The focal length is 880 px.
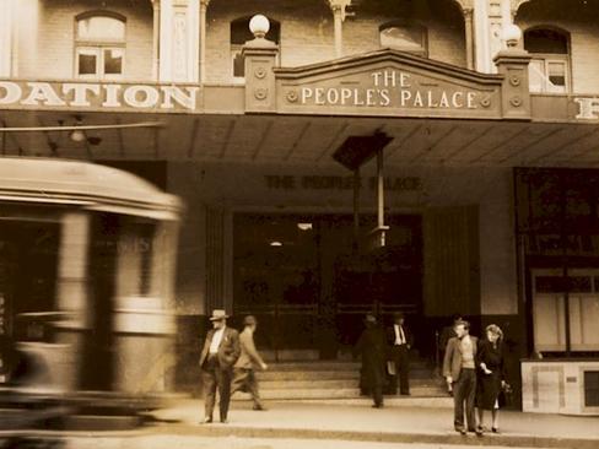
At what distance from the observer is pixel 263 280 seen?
61.9 ft

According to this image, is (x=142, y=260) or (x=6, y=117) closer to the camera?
(x=142, y=260)

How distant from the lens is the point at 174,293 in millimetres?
17293

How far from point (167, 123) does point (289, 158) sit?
3.39 meters

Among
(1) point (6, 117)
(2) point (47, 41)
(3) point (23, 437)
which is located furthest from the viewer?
(2) point (47, 41)

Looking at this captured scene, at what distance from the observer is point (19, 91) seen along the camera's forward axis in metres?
13.6

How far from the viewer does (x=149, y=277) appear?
9099mm

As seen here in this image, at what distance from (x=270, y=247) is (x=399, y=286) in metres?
2.93

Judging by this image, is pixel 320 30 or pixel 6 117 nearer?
pixel 6 117

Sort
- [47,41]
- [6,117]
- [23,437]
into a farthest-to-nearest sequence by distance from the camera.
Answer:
[47,41] → [6,117] → [23,437]

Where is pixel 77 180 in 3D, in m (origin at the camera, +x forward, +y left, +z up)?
(8.66, 2.15, 0.42)

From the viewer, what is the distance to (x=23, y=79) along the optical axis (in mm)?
13597

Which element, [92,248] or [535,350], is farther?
[535,350]

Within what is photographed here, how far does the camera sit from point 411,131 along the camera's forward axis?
49.8 feet

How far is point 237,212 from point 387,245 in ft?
11.0

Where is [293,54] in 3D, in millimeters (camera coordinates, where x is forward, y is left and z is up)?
(18398, 114, 3533)

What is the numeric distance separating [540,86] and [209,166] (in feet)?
23.6

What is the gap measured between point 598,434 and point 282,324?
23.5 ft

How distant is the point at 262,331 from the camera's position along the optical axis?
61.6 ft

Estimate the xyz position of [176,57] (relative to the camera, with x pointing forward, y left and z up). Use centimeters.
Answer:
(1720, 239, 325)

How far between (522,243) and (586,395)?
3319 millimetres

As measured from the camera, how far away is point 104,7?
1797 centimetres

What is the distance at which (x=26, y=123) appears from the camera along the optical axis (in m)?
14.3
